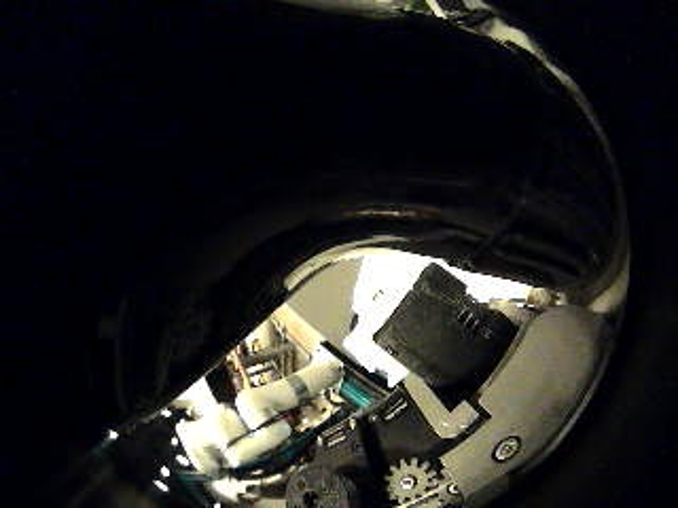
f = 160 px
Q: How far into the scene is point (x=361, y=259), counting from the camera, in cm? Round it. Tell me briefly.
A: Looking through the camera, point (x=361, y=259) is about 35 centimetres away.
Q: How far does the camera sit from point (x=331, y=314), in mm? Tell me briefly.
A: From where the picture was taken, point (x=331, y=314) is about 412 millimetres away.
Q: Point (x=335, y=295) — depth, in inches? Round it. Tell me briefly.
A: The depth of point (x=335, y=295) is 16 inches.
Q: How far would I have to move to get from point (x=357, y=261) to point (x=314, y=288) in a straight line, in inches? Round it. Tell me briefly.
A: In the real scene, point (x=357, y=261) and point (x=314, y=288) are separated by 7 inches, point to point.
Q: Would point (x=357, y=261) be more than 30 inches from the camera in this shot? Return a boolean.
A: False
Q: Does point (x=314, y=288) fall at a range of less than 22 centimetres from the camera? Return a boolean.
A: False
